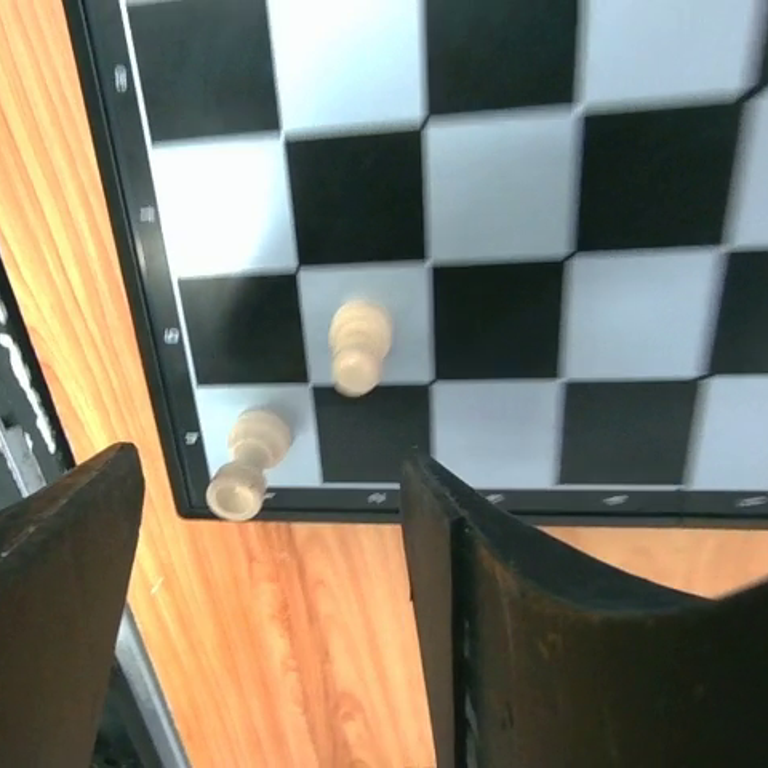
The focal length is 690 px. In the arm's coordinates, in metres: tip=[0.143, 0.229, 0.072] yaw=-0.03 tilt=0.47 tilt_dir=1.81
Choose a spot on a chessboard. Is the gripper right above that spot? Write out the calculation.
Chessboard: pixel (629, 199)
Where the gripper would land: (294, 388)
Gap right in the image: about 0.074 m
Gap up in the image: about 0.051 m
Image right, in the arm's axes = (cos(yaw), sin(yaw)) = (cos(-0.03), sin(-0.03)) = (1.000, -0.030)
Image up, in the arm's axes = (-sin(yaw), cos(yaw)) = (0.030, 1.000)
Move = gap right * image right + gap up * image up = 0.074 * (1.000, -0.030) + 0.051 * (0.030, 1.000) = (0.076, 0.049) m
Target = tip + move = (0.143, 0.229) + (0.076, 0.049) = (0.219, 0.278) m
Length of the move = sqrt(0.076^2 + 0.049^2) = 0.090 m
Lined up (within 0.02 m)? 0.090 >= 0.02, so no
